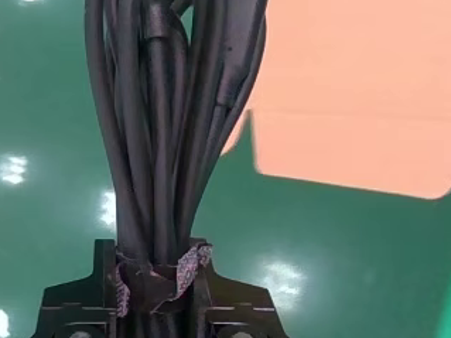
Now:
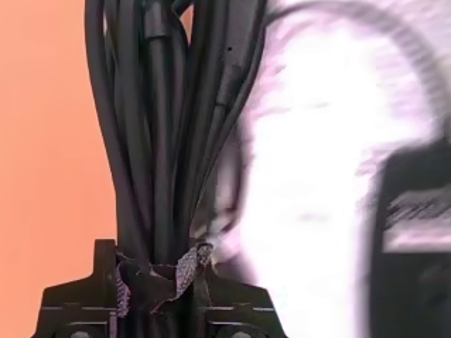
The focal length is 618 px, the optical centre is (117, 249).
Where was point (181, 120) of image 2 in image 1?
moved
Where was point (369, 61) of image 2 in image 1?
out of view
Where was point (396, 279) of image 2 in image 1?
out of view
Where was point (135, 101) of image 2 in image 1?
moved
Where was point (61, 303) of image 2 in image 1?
on the gripper
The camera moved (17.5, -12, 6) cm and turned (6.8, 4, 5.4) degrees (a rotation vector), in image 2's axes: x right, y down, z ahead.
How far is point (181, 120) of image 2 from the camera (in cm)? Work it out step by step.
In image 1: it moved, so can't triangulate
Depth ≈ 14.0 cm
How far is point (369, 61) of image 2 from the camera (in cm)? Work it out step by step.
In image 1: out of view, so can't triangulate
Depth ≈ 21.4 cm
